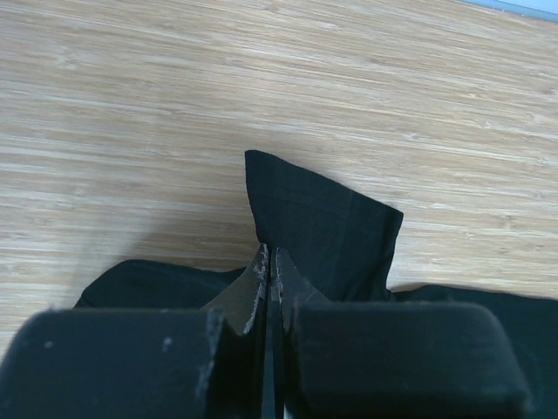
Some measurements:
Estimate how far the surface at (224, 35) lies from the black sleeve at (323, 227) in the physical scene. 15.0 centimeters.
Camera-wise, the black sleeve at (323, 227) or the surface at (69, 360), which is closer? The surface at (69, 360).
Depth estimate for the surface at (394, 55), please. 25.0 centimeters.
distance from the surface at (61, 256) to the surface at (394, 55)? 27.4 centimeters.
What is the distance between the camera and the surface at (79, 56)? 21.4 centimeters.
